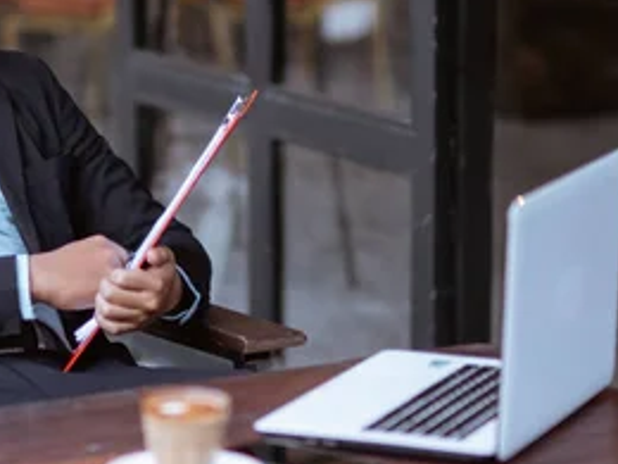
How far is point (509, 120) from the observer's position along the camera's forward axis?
270 inches

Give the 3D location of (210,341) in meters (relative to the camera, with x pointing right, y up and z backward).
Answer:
(-0.12, -0.13, -4.21)

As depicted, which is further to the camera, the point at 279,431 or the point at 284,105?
the point at 284,105

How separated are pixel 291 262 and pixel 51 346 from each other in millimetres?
2059

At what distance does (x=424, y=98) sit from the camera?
5.38m

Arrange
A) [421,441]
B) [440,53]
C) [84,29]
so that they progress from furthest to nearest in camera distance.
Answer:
[84,29], [440,53], [421,441]

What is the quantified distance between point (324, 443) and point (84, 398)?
0.34 meters

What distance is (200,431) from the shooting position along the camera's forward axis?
2.92 m

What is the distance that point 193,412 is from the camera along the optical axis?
2.94 m

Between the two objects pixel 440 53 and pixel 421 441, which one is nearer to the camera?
pixel 421 441

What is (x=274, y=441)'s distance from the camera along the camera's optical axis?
3240 mm

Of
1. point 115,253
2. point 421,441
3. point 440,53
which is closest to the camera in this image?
point 421,441

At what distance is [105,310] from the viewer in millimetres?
3934

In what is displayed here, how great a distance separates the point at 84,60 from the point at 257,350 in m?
3.61

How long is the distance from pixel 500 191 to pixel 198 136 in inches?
29.7

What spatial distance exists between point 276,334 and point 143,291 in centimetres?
30

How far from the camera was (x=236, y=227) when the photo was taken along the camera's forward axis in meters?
6.37

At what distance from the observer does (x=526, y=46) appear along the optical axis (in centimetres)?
688

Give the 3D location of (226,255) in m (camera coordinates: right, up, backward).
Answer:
(-0.15, -0.04, -6.46)

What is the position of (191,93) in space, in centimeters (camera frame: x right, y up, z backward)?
(-21, 25, -631)

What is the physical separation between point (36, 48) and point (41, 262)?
13.5ft

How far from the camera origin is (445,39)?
17.5ft

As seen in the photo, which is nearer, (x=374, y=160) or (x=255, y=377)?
(x=255, y=377)
